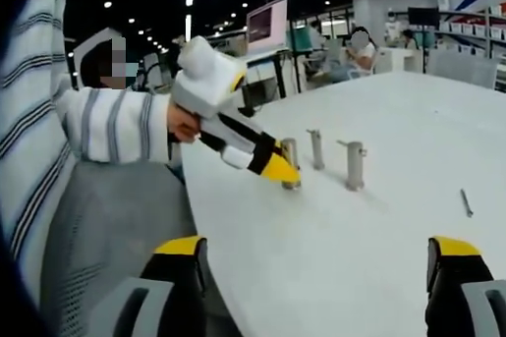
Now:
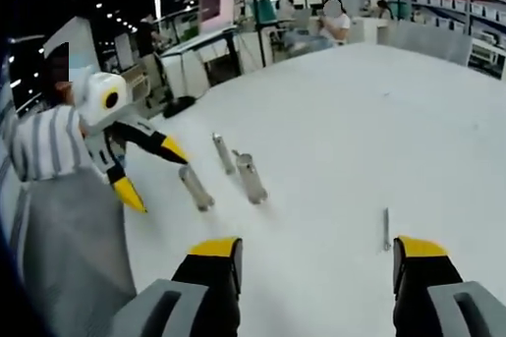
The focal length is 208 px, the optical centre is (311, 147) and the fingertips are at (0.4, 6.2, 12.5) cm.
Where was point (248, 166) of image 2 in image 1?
[359, 150]
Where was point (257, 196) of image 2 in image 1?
[356, 185]
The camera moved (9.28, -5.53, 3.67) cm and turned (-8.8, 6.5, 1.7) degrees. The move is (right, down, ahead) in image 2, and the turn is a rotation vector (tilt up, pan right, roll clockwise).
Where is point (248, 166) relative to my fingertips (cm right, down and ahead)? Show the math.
Same point in image 1: (359, 150)
Lens distortion: small
Corrected for the turn = (359, 150) rotated by (8.8, -6.5, -1.7) degrees = (335, 117)
Disparity in x = 335 - 248 = 87 px
Pixels from centre = 335 - 311 = 24 px
Depth = (focal length · move right - pixels from centre · move ahead) / disparity = (208 · 9.28 - 24 · 3.67) / 87 = (1930.24 - 88.08) / 87 = 1842.16 / 87 = 21.2 cm
Right of the camera ≈ -6.7 cm
Down from the camera ≈ 2.0 cm
Offset = (right, down, depth) - fingertips = (-6.7, 2.0, 21.2) - (0.4, 6.2, 12.5) = (-7.1, -4.2, 8.7) cm
Between the fingers? no
